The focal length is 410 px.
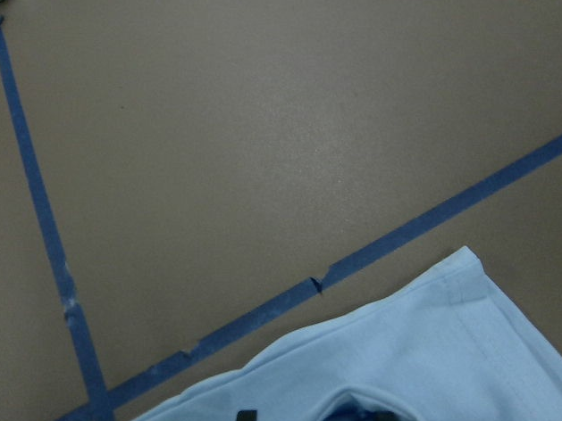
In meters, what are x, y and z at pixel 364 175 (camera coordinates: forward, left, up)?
(0.248, -0.050, 0.021)

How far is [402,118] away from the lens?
0.263 m

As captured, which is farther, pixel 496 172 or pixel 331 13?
pixel 331 13

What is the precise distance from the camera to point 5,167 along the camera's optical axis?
0.291 metres

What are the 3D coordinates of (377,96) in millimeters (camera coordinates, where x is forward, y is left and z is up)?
(273, -64, 75)

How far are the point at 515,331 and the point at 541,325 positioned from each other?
1.3 cm

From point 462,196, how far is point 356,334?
9.9 centimetres

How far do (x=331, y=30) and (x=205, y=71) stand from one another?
0.099m

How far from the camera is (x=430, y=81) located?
0.896 feet

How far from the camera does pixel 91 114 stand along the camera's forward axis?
303 millimetres

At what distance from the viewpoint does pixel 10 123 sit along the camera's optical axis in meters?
0.310

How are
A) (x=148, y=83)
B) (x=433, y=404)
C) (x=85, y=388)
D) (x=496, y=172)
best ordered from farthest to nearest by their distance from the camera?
(x=148, y=83), (x=496, y=172), (x=85, y=388), (x=433, y=404)

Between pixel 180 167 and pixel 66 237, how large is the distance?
83mm

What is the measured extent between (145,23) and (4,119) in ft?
0.437

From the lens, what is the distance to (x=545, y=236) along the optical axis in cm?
21.6

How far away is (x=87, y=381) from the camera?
0.215 metres

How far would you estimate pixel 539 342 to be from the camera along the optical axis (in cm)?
19.3

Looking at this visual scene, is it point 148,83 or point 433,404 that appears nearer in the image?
point 433,404

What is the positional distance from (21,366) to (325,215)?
0.186 meters

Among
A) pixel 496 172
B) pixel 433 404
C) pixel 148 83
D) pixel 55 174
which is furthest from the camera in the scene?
pixel 148 83

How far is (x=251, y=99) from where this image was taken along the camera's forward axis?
0.942 ft

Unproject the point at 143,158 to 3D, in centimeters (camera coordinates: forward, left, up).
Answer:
(27.7, 9.2, 3.5)

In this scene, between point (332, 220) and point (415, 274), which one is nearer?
point (415, 274)
